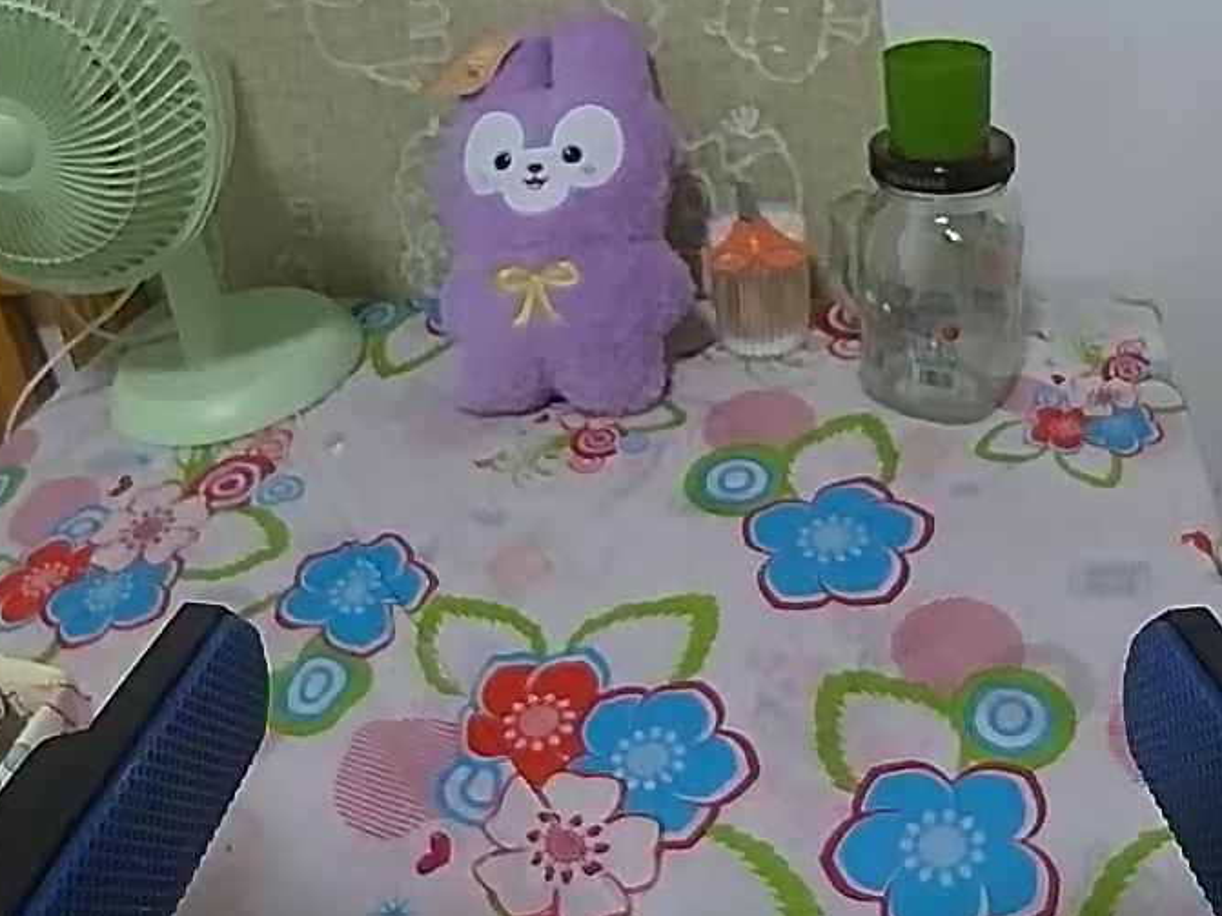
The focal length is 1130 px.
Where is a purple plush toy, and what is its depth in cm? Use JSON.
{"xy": [565, 297], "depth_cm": 58.7}
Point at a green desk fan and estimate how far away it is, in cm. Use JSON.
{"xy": [48, 91], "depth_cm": 47.4}
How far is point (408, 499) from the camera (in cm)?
55.4
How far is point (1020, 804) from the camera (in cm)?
35.5
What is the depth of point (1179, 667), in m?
0.103
